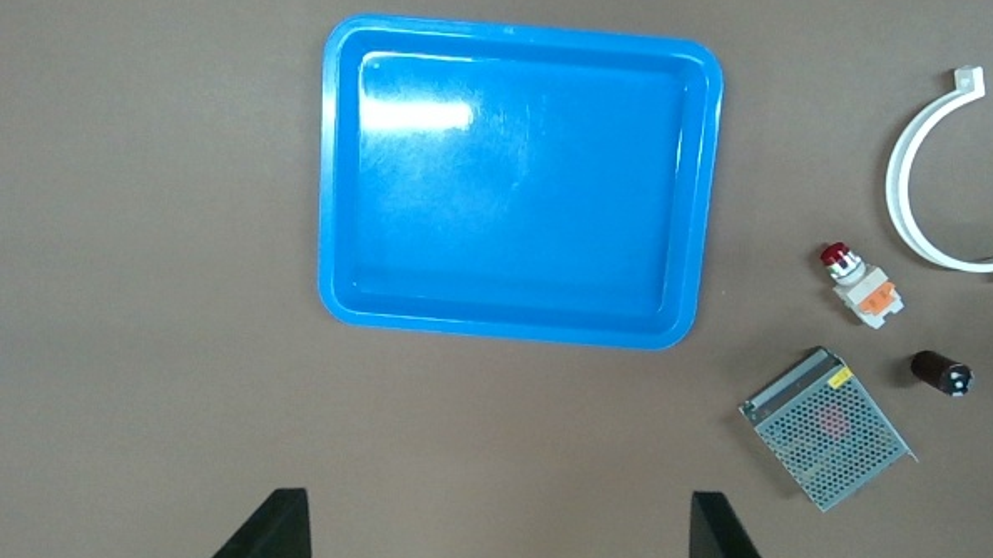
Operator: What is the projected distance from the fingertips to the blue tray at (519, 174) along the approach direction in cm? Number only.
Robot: 42.6
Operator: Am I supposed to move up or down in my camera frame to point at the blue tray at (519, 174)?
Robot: up
